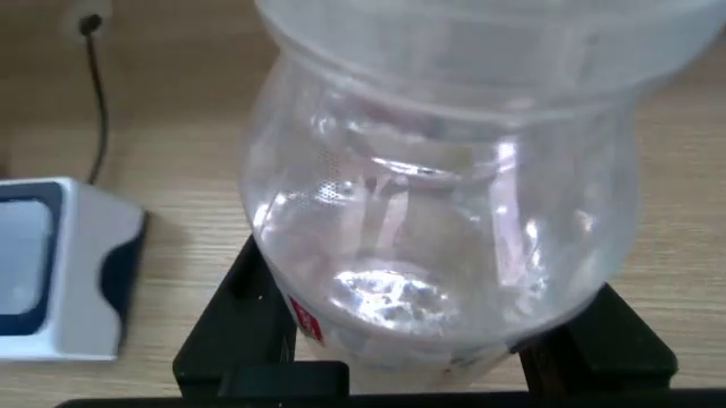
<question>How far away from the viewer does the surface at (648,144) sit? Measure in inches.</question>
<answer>Approximately 10.4 in.</answer>
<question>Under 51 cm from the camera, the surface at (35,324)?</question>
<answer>yes</answer>
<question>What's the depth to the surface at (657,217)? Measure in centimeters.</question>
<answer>About 24.6 cm.</answer>
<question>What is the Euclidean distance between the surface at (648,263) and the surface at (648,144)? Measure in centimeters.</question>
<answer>I get 8.8 cm.</answer>
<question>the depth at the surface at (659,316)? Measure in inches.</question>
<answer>Around 8.9 in.</answer>
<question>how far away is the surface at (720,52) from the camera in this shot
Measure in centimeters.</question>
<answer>Around 28.1 cm.</answer>
